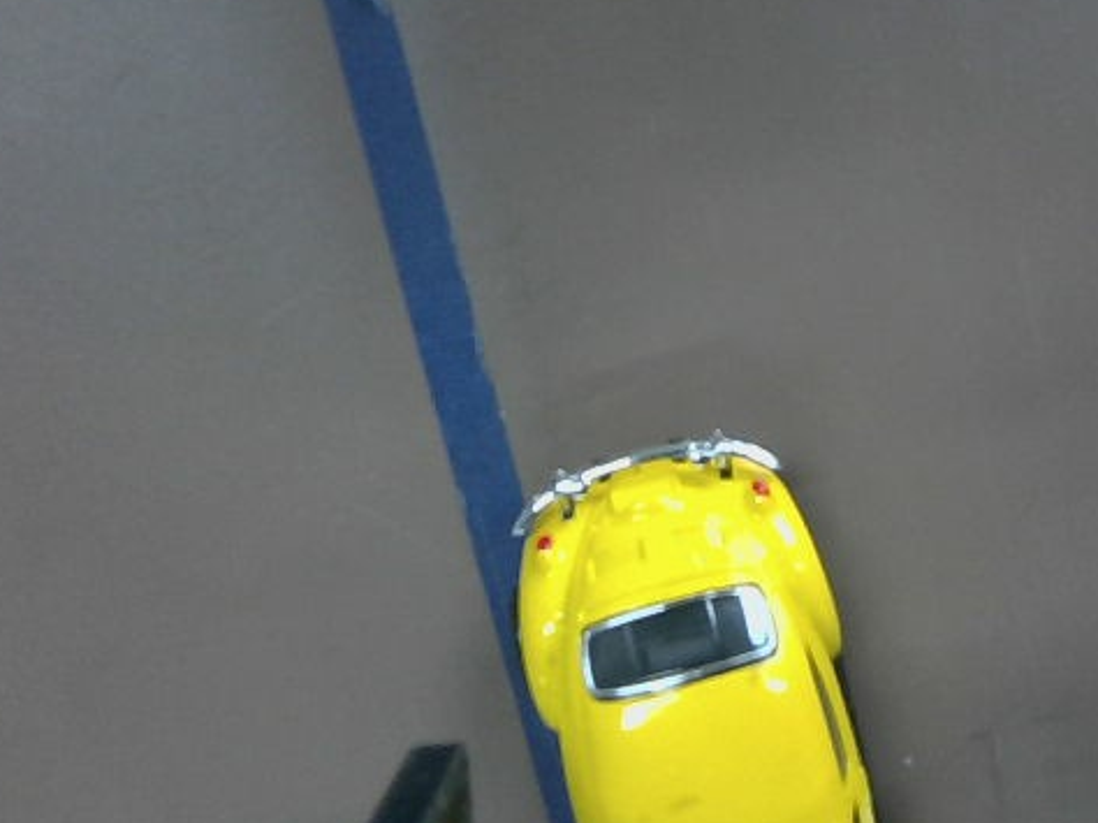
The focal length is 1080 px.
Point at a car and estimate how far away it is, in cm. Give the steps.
Location: (677, 622)
Opposite edges: (558, 742), (837, 674)
Span in pixels = sqrt((837 - 558)^2 + (742 - 674)^2) = 287 px
Real span: about 4.1 cm
Distance from the camera = focal length * real span / span in pixels = 1080 * 4.1 / 287 = 15.4 cm
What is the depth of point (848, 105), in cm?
17.3
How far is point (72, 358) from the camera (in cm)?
17.2
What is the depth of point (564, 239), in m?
0.17
